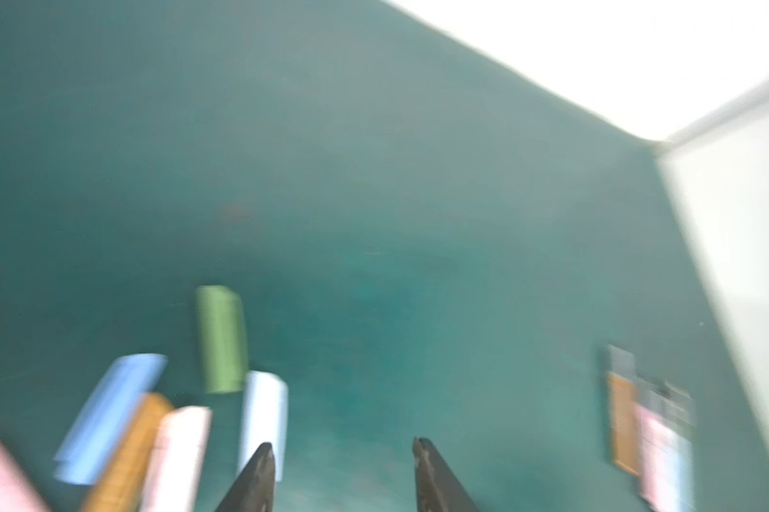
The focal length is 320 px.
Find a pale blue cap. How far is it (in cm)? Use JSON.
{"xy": [263, 420], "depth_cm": 18.6}
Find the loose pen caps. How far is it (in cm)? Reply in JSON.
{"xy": [111, 415], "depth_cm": 15.8}
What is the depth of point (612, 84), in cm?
49.9
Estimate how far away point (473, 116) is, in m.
0.383
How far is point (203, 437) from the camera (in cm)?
18.0
